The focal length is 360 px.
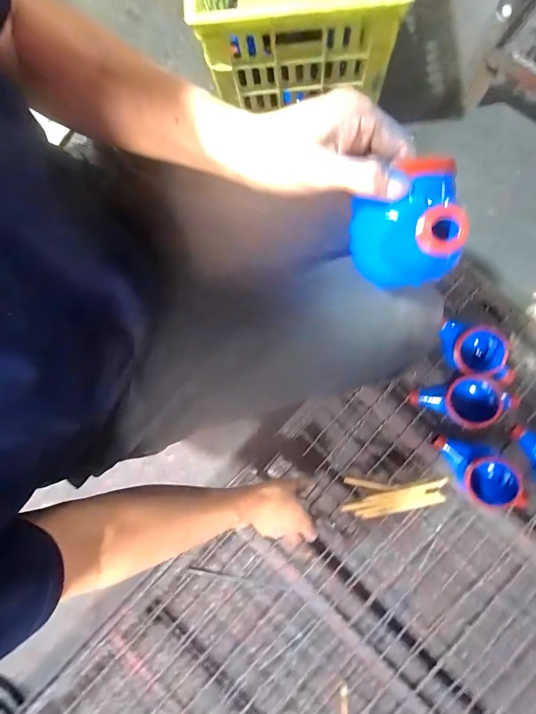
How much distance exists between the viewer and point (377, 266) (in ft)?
0.902

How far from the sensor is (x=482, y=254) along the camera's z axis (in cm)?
73.7

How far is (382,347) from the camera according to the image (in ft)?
1.125

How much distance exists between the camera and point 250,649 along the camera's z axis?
67.1cm

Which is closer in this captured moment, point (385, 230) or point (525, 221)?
point (385, 230)

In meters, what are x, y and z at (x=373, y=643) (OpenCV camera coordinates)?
(0.181, 0.477, 0.634)

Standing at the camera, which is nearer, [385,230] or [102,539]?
[385,230]

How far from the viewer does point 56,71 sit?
0.256 m

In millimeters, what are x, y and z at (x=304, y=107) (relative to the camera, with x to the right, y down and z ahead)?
(24, -160, 220)

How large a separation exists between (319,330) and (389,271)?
108 millimetres

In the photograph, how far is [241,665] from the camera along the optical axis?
0.657 metres

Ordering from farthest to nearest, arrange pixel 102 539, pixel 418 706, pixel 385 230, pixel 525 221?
pixel 525 221, pixel 418 706, pixel 102 539, pixel 385 230

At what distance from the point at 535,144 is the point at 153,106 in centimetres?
86.1

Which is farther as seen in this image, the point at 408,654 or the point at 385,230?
the point at 408,654

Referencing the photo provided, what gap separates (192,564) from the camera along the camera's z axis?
65.2 cm

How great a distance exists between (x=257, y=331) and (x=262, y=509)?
264 millimetres

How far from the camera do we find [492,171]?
2.383ft

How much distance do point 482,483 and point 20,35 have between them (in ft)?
2.453

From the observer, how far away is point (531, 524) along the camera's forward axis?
612 millimetres

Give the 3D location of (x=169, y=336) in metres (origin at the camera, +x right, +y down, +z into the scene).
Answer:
(-0.103, -0.024, 0.388)

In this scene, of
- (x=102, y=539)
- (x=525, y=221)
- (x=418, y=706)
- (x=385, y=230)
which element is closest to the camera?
(x=385, y=230)

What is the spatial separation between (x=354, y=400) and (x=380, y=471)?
0.428 ft

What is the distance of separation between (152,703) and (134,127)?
0.853 meters
